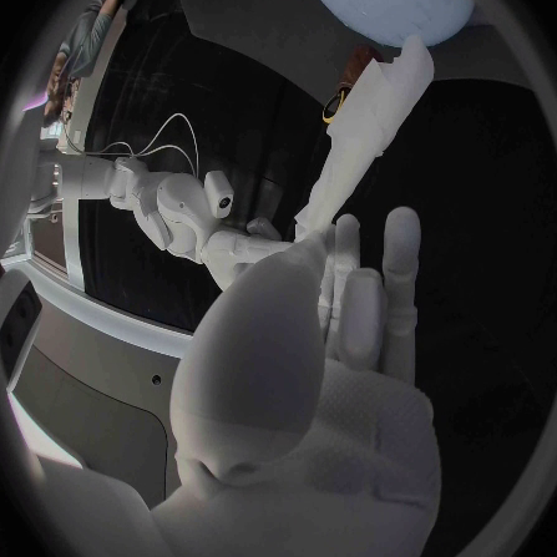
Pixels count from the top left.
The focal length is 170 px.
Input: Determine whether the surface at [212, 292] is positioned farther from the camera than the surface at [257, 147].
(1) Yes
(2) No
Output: (1)
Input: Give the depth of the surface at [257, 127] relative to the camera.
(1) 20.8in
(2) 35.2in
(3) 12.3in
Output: (2)
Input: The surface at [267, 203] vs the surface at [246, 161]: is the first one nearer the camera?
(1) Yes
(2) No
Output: (2)
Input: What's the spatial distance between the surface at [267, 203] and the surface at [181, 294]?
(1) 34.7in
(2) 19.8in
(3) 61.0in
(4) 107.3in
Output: (1)
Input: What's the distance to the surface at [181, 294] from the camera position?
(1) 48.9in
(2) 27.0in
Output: (1)
